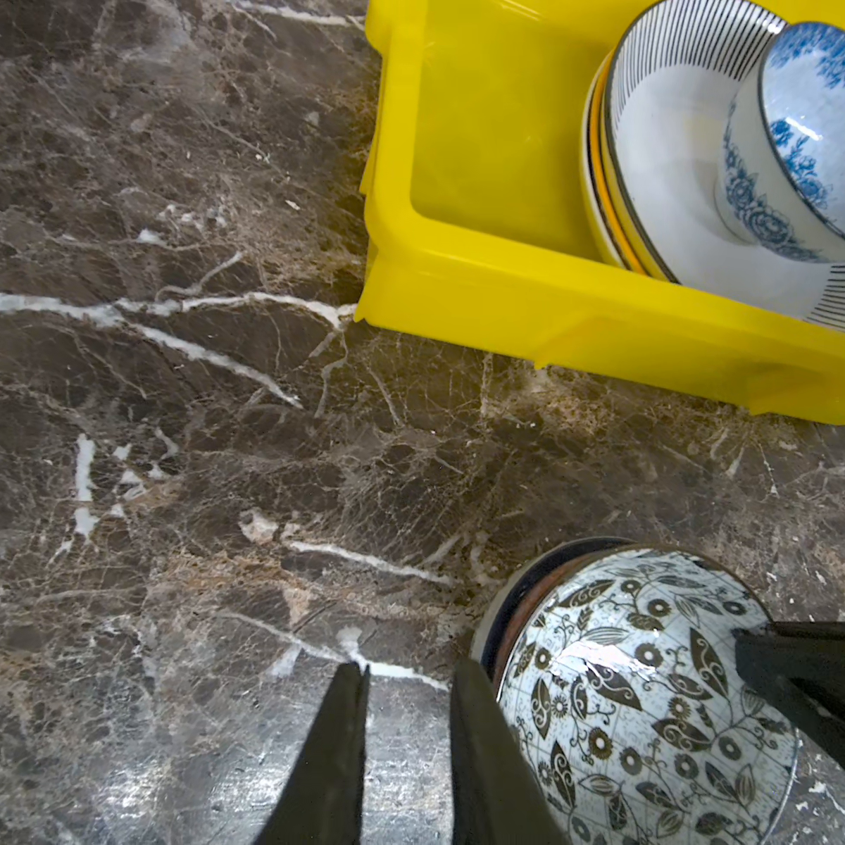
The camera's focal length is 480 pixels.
Q1. If I pad the canvas so the blue-floral bowl near (834, 132) ends up centred, which side needs no padding, left or right?
A1. Left

Q2. Would the part of the blue-floral bowl near (834, 132) survive a crop that discards the left half of the image?
A2. Yes

